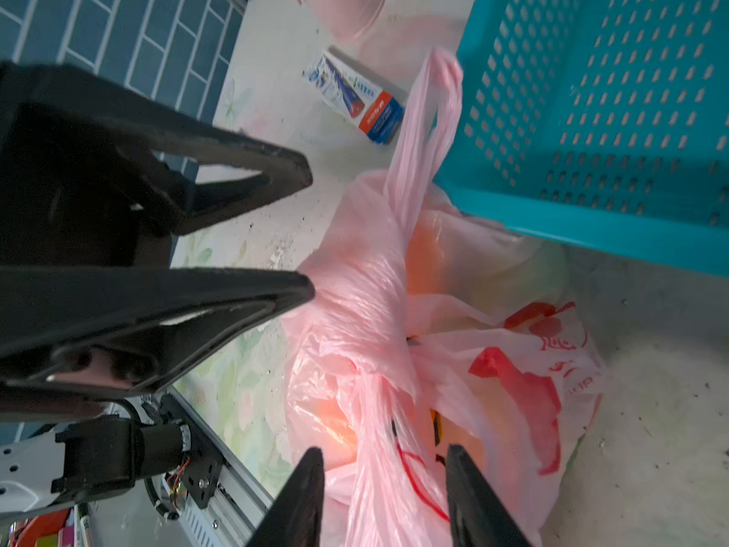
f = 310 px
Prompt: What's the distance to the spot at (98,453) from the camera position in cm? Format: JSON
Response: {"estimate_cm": 37.0}

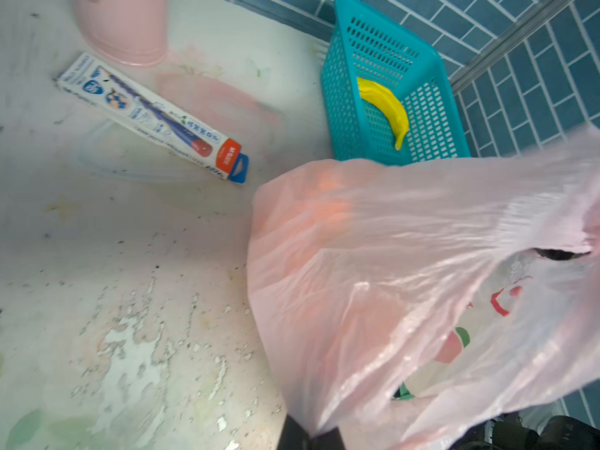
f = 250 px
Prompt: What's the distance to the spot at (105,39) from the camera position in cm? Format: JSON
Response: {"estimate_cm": 30.4}

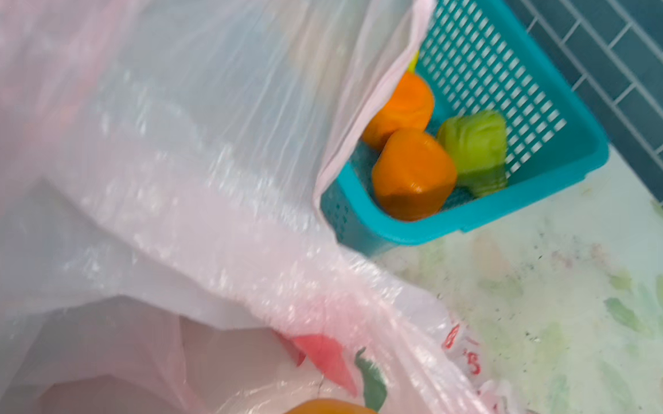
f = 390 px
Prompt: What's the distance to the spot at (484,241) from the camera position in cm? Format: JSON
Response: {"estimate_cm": 37.1}

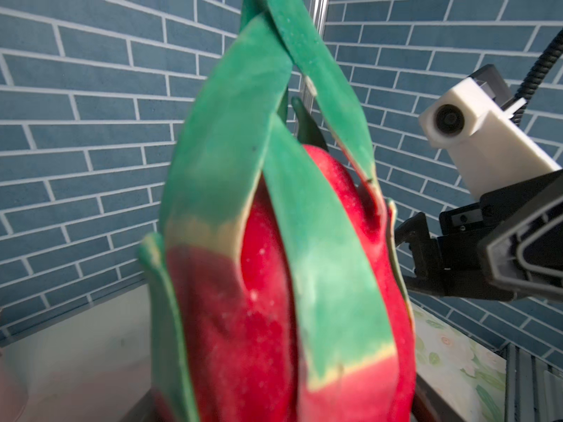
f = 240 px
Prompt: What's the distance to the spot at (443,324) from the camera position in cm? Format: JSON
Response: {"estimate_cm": 57.9}

